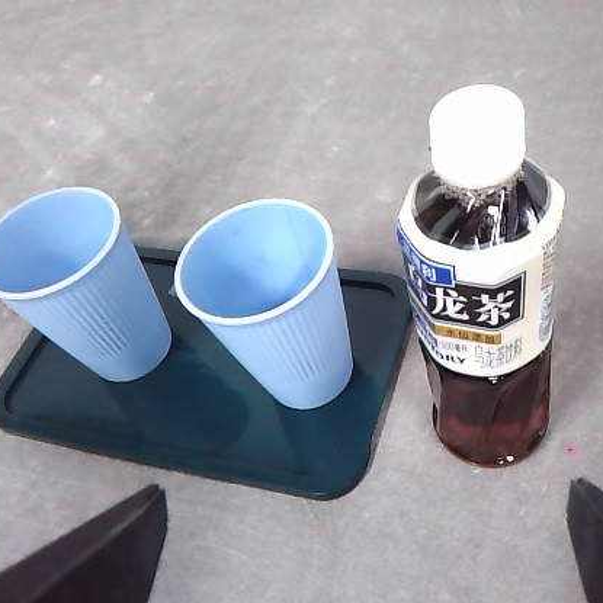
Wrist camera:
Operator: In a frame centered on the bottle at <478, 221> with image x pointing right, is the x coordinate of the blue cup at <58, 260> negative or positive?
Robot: negative
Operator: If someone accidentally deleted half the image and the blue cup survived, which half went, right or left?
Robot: right
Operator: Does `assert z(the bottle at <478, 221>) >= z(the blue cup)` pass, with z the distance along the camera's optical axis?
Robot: no
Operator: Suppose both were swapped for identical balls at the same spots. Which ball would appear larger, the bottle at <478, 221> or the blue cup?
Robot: the bottle
